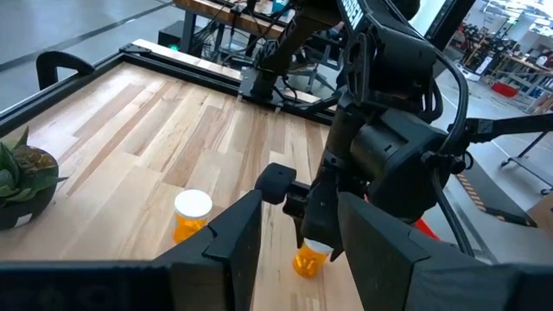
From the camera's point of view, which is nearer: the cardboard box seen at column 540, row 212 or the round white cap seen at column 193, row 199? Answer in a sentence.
The round white cap sits closer.
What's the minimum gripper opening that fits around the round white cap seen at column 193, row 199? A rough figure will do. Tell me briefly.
Looks like 4 centimetres.
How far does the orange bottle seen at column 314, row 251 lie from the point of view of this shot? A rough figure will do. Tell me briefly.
Somewhere near 36 centimetres.
